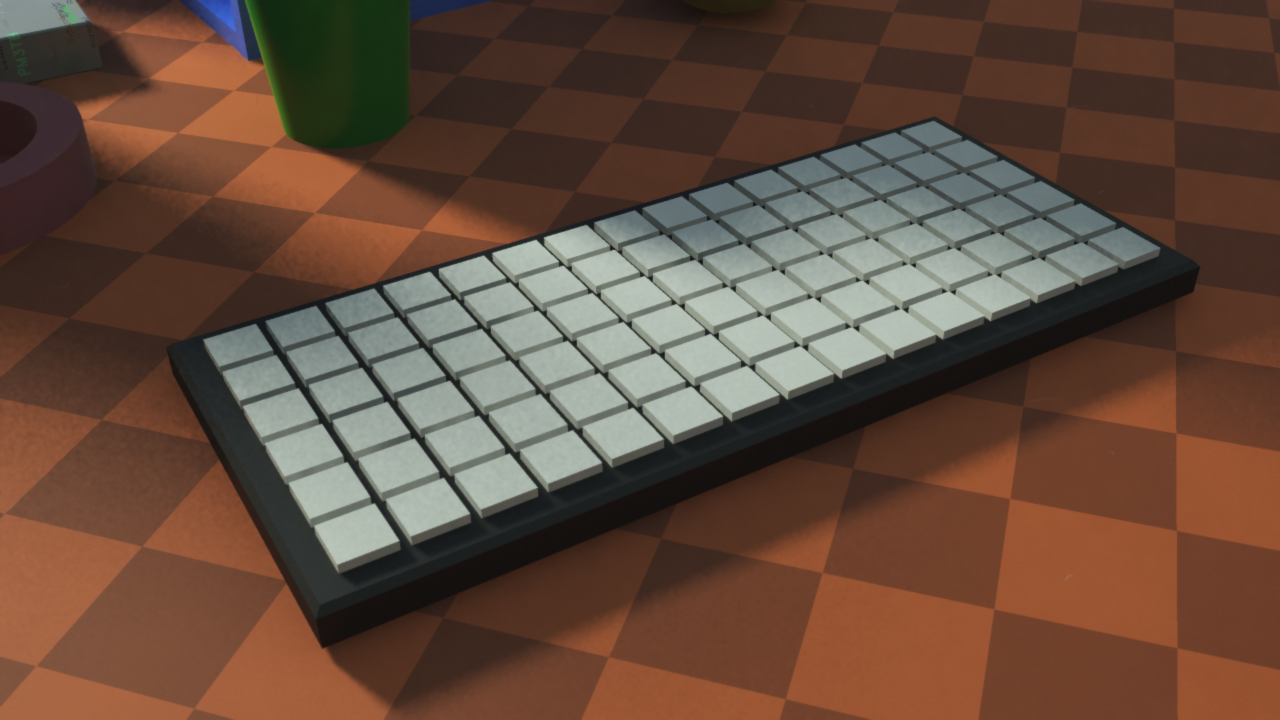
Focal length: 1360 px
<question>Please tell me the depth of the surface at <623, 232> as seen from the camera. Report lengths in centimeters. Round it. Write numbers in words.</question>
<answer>forty-five centimetres</answer>
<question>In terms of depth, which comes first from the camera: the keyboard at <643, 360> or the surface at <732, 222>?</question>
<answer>the keyboard at <643, 360></answer>
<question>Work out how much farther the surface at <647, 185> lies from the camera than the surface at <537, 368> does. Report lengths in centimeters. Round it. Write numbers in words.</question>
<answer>twelve centimetres</answer>
